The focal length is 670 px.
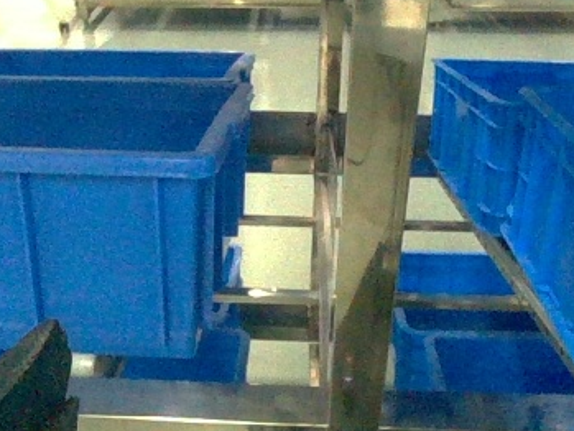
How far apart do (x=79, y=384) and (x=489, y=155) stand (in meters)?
0.524

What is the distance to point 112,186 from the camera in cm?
48.0

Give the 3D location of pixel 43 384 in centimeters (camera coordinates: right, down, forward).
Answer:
(-3.3, 2.3, 9.0)

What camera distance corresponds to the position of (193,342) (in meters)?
0.537

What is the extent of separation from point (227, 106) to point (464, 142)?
15.82 inches

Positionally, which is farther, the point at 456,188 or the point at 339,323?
the point at 456,188

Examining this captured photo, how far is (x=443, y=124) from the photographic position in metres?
1.049

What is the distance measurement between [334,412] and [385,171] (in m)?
0.192

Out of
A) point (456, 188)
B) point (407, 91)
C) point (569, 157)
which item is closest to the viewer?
point (407, 91)

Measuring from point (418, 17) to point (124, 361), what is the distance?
1.315 feet

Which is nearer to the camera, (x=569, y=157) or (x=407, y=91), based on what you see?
(x=407, y=91)

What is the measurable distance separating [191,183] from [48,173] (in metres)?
0.101

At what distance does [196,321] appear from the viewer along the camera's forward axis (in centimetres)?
53.5

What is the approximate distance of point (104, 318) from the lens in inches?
20.69

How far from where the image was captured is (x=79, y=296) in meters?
0.519

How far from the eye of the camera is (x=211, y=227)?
0.529 meters

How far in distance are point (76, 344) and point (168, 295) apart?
91 mm

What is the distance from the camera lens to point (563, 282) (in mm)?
580

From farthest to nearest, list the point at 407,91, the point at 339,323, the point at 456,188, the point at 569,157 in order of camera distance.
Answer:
the point at 456,188 → the point at 569,157 → the point at 339,323 → the point at 407,91

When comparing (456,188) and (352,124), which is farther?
(456,188)

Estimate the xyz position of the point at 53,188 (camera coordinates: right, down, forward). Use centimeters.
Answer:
(-16.9, -2.0, 48.5)

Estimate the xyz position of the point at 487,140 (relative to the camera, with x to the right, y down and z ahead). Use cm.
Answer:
(24.0, -9.0, 79.3)

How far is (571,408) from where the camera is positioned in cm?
50.3
